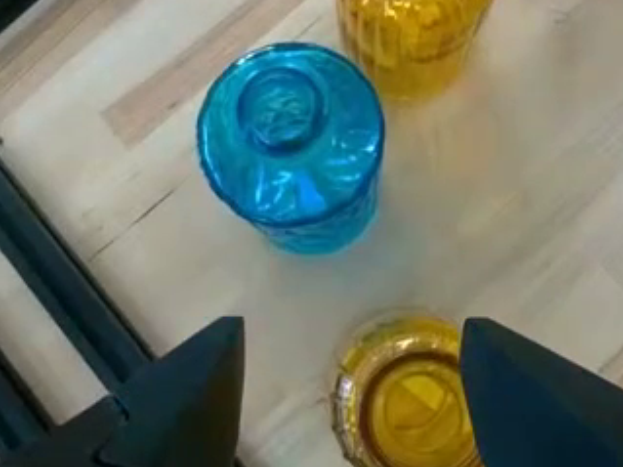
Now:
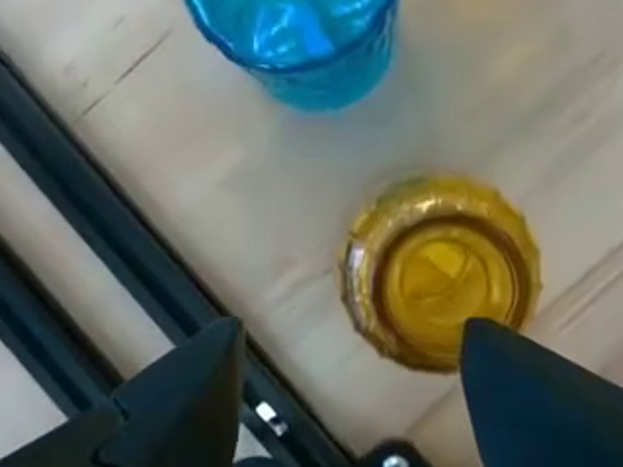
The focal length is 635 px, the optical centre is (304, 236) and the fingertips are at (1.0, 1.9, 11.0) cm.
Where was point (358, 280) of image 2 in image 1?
[346, 409]
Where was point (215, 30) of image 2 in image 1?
[226, 191]
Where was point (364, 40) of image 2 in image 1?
[352, 202]
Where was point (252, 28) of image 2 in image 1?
[256, 188]
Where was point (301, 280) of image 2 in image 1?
[294, 410]
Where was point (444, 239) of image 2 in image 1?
[423, 373]
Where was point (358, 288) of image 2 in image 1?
[346, 417]
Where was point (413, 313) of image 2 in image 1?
[397, 443]
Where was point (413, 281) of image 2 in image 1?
[397, 411]
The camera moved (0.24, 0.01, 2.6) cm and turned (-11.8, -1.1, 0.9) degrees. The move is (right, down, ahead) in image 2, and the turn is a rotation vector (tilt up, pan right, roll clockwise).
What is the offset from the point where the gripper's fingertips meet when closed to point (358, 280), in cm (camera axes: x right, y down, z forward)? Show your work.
Same point in image 1: (346, 409)
Lens distortion: small
Without the rotation = (346, 409) rotated by (11.8, 1.1, -0.9) degrees = (358, 274)
Disparity in y = 274 - 280 = -6 px, too small to triangulate
Depth: about 16.4 cm
Right of the camera = (x - centre x) * depth / focal length = (358 - 304) * 16.4 / 635 = 1.4 cm
Down from the camera = (y - centre y) * depth / focal length = (280 - 236) * 16.4 / 635 = 1.1 cm
From the fingertips = (right, down, depth) - fingertips = (1.4, 1.1, 16.4) - (1.0, 1.9, 11.0) = (0.4, -0.8, 5.4) cm
Between the fingers? no
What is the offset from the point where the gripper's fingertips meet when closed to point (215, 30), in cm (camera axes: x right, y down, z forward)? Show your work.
Same point in image 1: (226, 191)
Lens distortion: small
Without the rotation = (226, 191) rotated by (11.8, 1.1, -0.9) degrees = (234, 57)
Disparity in y = 57 - 30 = 27 px
Pixels from centre = 57 - 236 = -179 px
Depth = (focal length * move down - pixels from centre * move ahead) / disparity = (635 * 0.01 - (-179) * 2.6) / 27 = (6.35 - (-465.4)) / 27 = 471.75 / 27 = 17.5 cm
Right of the camera = (x - centre x) * depth / focal length = (215 - 304) * 17.5 / 635 = -2.5 cm
Down from the camera = (y - centre y) * depth / focal length = (30 - 236) * 17.5 / 635 = -5.7 cm
From the fingertips = (right, down, depth) - fingertips = (-2.5, -5.7, 17.5) - (1.0, 1.9, 11.0) = (-3.5, -7.6, 6.5) cm
Between the fingers? no
